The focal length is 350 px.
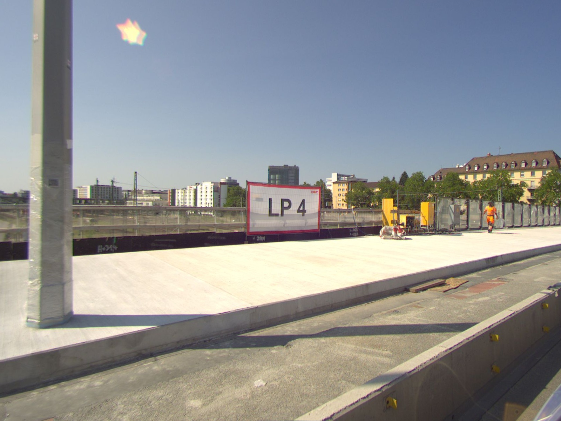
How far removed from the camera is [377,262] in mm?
8073

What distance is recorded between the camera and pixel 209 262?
758 cm

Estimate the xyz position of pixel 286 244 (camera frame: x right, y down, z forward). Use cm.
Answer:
(20, 102, 1075)

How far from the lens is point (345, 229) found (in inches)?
585

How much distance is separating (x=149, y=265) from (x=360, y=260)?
473 cm

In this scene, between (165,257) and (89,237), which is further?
(89,237)

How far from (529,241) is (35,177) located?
16.4 meters

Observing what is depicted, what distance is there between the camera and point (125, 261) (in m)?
7.55

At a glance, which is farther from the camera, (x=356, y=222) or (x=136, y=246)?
(x=356, y=222)

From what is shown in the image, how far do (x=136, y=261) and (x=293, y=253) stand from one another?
3.77m

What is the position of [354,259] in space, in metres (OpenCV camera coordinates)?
(1.78, 1.14, 8.33)

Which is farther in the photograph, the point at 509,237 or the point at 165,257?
the point at 509,237

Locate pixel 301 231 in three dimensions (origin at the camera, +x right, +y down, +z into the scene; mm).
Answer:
(803, 753, 13255)

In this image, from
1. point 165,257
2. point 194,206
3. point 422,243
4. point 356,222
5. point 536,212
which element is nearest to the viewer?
point 165,257

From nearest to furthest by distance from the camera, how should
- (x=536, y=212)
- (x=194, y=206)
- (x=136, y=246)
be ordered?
1. (x=136, y=246)
2. (x=194, y=206)
3. (x=536, y=212)

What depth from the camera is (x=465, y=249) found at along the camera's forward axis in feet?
35.2

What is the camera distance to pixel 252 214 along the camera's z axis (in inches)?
469

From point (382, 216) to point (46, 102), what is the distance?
14.6m

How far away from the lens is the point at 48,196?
3.90 meters

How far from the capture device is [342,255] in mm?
8992

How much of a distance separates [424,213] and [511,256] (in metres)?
5.83

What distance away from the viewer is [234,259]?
8107mm

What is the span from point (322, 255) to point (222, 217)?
3848 mm
